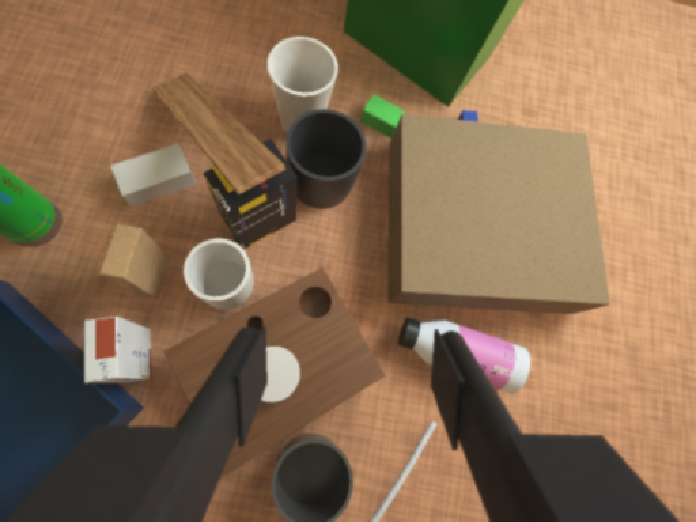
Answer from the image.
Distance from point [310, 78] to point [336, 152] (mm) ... 86
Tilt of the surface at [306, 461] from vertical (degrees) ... 90
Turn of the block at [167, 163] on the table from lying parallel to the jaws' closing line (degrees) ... 27
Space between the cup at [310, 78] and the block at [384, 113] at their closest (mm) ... 44
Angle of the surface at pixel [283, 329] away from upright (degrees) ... 90
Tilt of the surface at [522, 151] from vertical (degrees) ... 90
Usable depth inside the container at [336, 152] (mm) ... 74
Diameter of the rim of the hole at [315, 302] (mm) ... 31
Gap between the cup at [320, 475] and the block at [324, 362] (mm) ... 7
